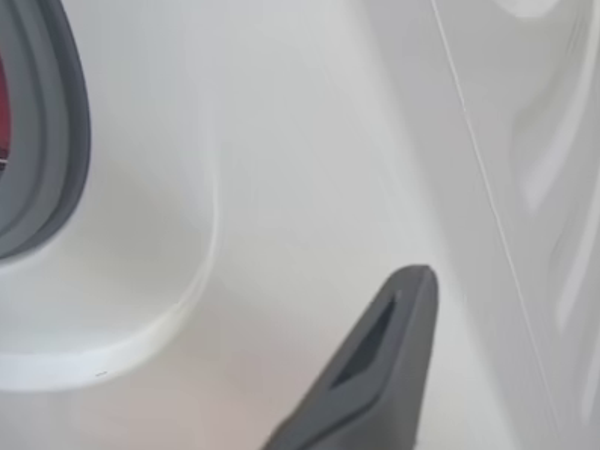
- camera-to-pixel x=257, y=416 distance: 40.6 cm.
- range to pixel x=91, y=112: 33.3 cm.
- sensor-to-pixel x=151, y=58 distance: 29.6 cm.
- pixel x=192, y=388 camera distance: 41.1 cm.
